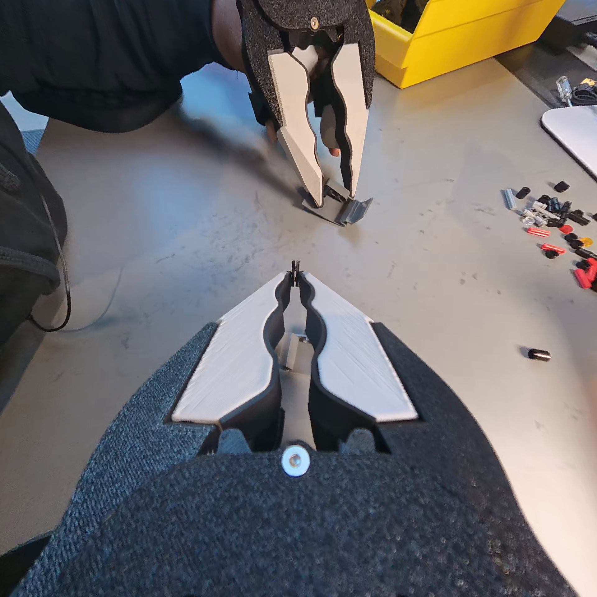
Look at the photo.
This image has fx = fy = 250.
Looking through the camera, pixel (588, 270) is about 20.0 cm away.
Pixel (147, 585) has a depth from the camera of 3.7 cm.
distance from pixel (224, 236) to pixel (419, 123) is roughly 26.0 cm
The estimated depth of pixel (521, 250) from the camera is 21.1 cm.
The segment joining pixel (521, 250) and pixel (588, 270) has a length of 4.8 cm.
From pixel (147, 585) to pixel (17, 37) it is 38.4 cm.
